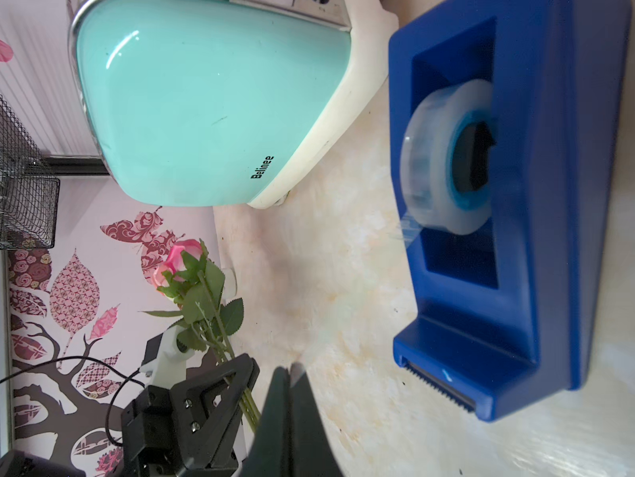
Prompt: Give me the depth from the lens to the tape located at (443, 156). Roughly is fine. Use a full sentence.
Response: The distance from the camera to the tape located at (443, 156) is 10 centimeters.

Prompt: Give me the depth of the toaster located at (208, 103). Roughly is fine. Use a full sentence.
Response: The distance from the camera to the toaster located at (208, 103) is 16 centimeters.

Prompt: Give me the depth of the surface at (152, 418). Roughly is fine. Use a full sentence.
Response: The distance from the camera to the surface at (152, 418) is 22 centimeters.

